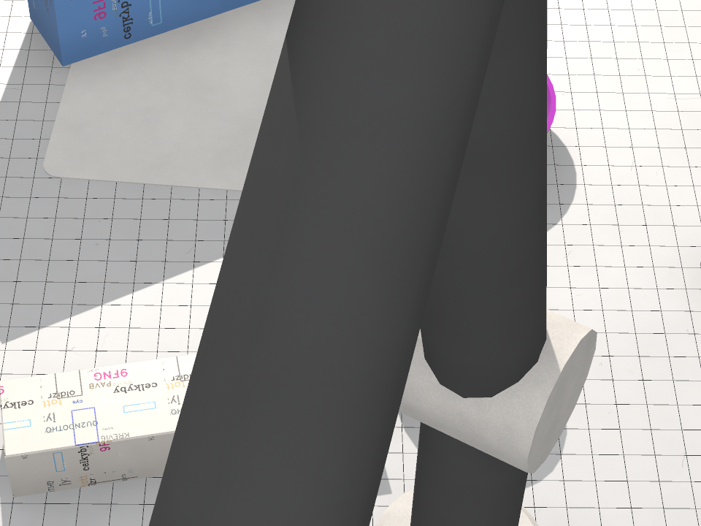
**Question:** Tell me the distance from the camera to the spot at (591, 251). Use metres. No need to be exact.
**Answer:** 0.98 m.

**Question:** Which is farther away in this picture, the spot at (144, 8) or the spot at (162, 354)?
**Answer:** The spot at (144, 8).

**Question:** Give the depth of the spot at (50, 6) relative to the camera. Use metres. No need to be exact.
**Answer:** 1.05 m.

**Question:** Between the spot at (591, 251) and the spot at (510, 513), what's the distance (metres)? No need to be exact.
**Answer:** 0.27 m.

